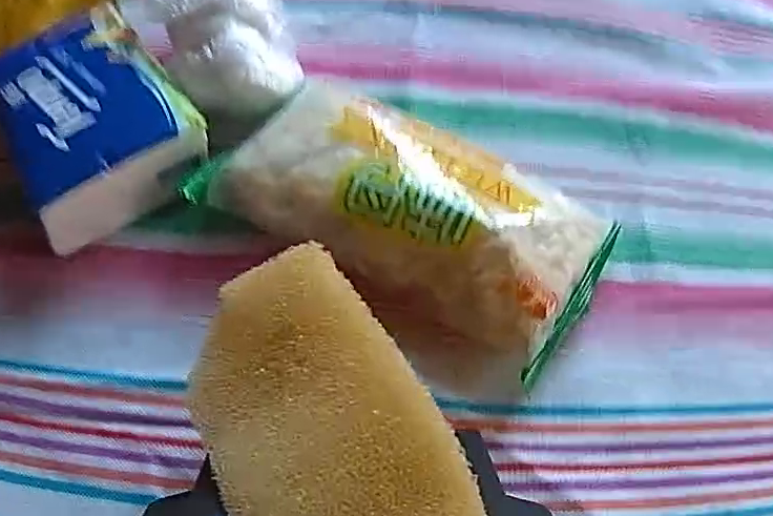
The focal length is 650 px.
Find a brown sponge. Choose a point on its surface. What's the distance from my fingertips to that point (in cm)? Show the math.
Where the fingertips would meet: at (352, 453), depth ≈ 12.9 cm
Brown sponge: at (347, 487), depth ≈ 9.3 cm
Forward = object depth - fingertip depth = 9.3 - 12.9 = -3.6 cm
Right of the fingertips ≈ -0.1 cm
Down from the fingertips ≈ -0.5 cm
Total distance = sqrt(forward^2 + right^2 + down^2) = sqrt((-3.6)^2 + (-0.1)^2 + (-0.5)^2) = 3.6 cm
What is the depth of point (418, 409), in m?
0.096
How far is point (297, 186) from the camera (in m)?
0.166
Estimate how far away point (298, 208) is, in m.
0.166
